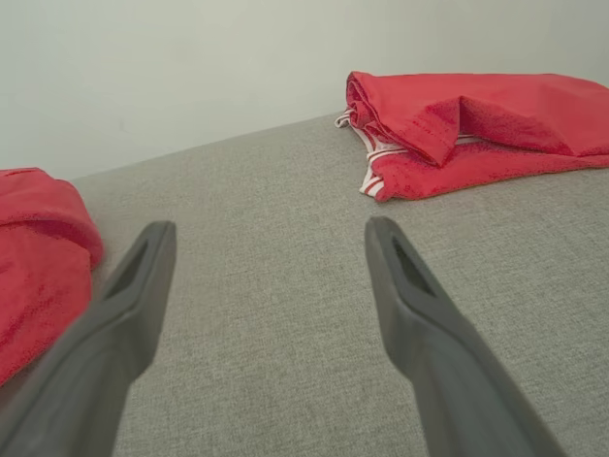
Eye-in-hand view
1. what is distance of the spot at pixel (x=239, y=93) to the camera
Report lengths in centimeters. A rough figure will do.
Approximately 62 cm.
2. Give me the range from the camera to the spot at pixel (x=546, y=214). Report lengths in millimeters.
Looks like 278 mm.
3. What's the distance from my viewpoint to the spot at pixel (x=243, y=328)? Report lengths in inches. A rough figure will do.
Somewhere near 10 in.
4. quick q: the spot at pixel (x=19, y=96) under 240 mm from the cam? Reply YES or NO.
NO.
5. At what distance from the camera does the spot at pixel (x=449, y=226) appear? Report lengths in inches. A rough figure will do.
Around 11 in.
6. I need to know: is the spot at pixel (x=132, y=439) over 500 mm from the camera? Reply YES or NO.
NO.
